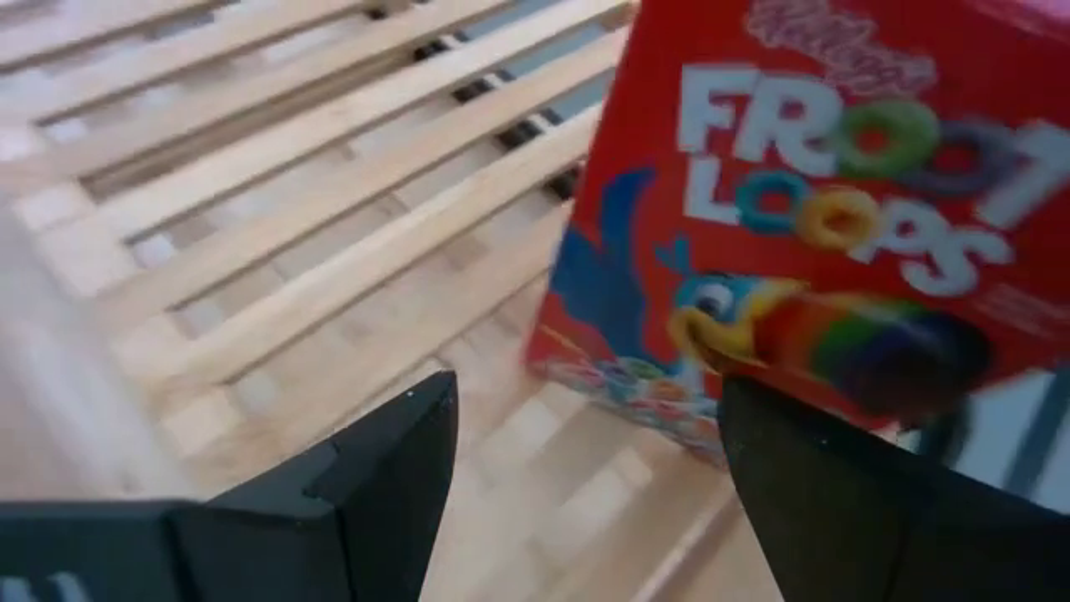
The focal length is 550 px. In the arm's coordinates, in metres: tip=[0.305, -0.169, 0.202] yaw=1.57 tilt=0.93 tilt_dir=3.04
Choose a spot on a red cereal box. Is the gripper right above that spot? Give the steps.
Red cereal box: at (848, 290)
Spot straight below the gripper: (507, 548)
Offset right in the picture ≈ 0.036 m
Offset up in the picture ≈ 0.007 m
Picture right, in the arm's axes = (cos(yaw), sin(yaw)) = (cos(1.57), sin(1.57)) = (0.001, 1.000)
Picture up, in the arm's axes = (-sin(yaw), cos(yaw)) = (-1.000, 0.001)
Move = offset right × picture right + offset up × picture up = 0.036 × (0.001, 1.000) + 0.007 × (-1.000, 0.001) = (-0.007, 0.036) m
Goal = tip + move = (0.305, -0.169) + (-0.007, 0.036) = (0.298, -0.133) m
Length of the move = √((-0.007)² + 0.036²) = 0.037 m
Lined up (within 0.02 m)? 0.037 ≥ 0.02, so no
